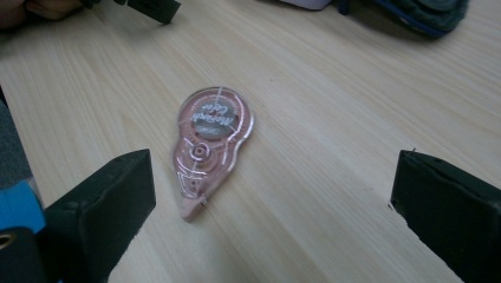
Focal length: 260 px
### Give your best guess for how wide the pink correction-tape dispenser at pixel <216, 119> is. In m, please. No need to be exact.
0.04m

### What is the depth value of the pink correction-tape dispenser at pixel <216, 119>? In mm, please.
176mm

